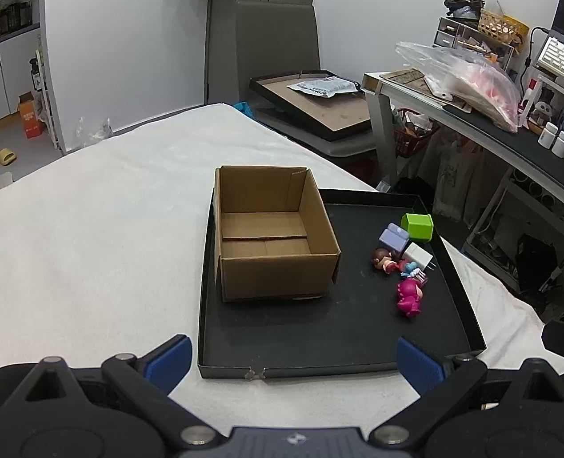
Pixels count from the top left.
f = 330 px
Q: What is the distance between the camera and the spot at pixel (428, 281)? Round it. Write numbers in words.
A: fifty-one centimetres
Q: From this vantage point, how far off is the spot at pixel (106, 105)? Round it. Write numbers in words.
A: one hundred forty-six centimetres
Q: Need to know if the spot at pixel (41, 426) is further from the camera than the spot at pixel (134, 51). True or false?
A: false
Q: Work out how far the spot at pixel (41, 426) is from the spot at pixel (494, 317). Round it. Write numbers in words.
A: fifty-eight centimetres
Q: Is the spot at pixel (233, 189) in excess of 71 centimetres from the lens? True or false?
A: false
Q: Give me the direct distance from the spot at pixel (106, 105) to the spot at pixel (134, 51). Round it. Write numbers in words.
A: thirty-one centimetres
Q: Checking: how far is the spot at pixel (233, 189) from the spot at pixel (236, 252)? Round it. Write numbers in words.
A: ten centimetres
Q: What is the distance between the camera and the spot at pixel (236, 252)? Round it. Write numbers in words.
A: fifty centimetres
